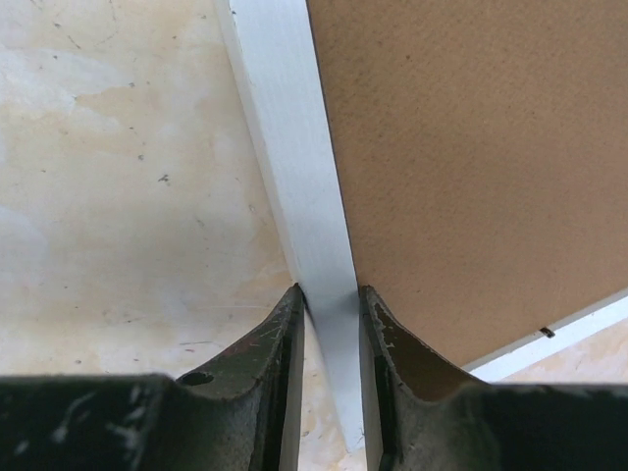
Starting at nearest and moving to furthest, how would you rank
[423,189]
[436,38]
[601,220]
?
[436,38] → [423,189] → [601,220]

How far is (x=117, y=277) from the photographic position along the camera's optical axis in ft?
0.465

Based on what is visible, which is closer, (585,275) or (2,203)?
(2,203)

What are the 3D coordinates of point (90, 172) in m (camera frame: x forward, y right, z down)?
(0.125, -0.063, -0.018)

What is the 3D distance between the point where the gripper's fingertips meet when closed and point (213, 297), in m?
0.044

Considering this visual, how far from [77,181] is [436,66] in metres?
0.109

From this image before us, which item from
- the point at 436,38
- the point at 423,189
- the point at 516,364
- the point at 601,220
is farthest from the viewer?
the point at 516,364

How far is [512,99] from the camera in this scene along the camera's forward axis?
5.33 inches

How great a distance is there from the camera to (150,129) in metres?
0.125

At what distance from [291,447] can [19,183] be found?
0.103 metres

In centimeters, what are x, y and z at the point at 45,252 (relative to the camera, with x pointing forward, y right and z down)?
(13.1, -8.0, 0.5)

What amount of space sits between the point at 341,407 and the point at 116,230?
0.111 m

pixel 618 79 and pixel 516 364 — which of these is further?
pixel 516 364

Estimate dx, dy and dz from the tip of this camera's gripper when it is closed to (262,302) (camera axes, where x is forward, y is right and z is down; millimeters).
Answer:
(16, -26, 4)

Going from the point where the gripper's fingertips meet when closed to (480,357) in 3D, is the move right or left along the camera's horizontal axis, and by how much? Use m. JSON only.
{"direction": "right", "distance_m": 0.071}

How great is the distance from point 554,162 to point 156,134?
5.48 inches

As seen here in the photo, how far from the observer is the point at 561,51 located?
13.3 cm

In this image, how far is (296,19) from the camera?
4.03 inches

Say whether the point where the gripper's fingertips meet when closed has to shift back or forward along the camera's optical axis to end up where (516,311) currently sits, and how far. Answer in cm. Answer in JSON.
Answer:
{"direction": "forward", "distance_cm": 3.7}

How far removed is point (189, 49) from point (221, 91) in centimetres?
1.4

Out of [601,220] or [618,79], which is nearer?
[618,79]

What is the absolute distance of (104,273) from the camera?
140mm

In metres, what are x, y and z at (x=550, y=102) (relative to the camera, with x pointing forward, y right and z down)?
(0.140, 0.082, -0.046)

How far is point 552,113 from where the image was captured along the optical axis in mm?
143

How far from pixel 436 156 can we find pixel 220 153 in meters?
0.069

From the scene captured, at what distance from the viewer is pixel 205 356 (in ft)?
0.550

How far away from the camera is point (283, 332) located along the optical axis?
0.334 feet
